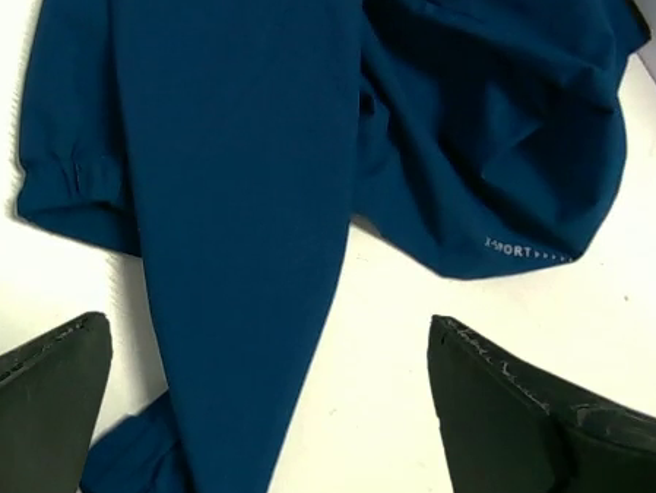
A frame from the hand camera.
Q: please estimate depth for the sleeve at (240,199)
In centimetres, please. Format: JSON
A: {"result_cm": 36.4}
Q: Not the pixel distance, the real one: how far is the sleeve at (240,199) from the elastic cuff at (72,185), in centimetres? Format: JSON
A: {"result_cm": 10.1}
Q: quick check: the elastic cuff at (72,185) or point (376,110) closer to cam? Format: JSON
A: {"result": "elastic cuff at (72,185)"}
